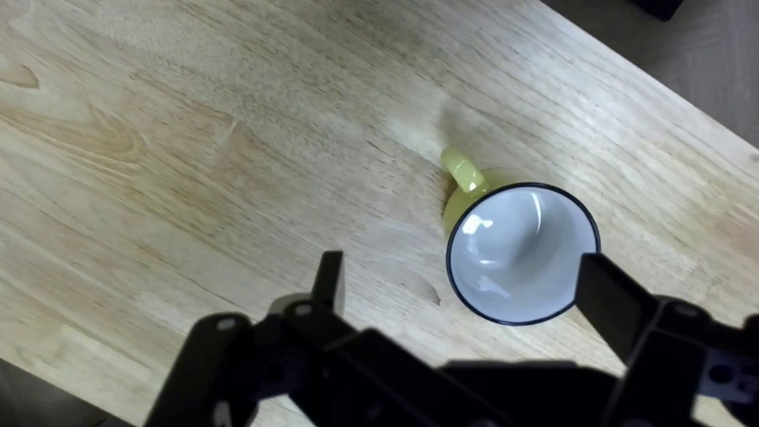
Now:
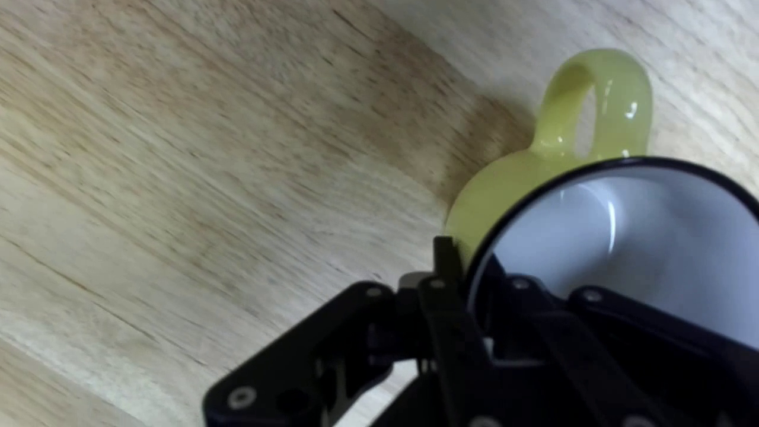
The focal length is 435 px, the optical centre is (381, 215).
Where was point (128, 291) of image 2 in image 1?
[258, 302]
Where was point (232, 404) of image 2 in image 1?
on the gripper
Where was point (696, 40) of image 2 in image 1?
[571, 142]
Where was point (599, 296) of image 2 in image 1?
on the gripper
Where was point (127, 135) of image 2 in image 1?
[255, 215]
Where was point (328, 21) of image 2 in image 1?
[365, 147]
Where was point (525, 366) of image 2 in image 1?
on the gripper
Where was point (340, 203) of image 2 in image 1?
[378, 244]
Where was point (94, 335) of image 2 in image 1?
hidden
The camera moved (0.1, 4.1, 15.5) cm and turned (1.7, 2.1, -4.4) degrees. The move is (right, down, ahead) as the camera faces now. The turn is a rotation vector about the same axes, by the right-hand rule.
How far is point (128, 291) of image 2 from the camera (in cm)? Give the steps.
Same point in image 1: (258, 302)
Lens distortion: small
Corrected for the turn = (258, 302) rotated by (-1.7, -2.1, 4.4) degrees = (233, 306)
Parallax in x = 233 - 128 = 105 px
Pixels from centre = 233 - 381 = -148 px
Depth = (focal length * move right - pixels from centre * move ahead) / parallax = (435 * 0.1 - (-148) * 15.5) / 105 = (43.5 - (-2294)) / 105 = 2337.5 / 105 = 22.3 cm
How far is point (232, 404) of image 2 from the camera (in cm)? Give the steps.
Same point in image 1: it moves with the camera, so can't triangulate
Depth ~ 8.2 cm
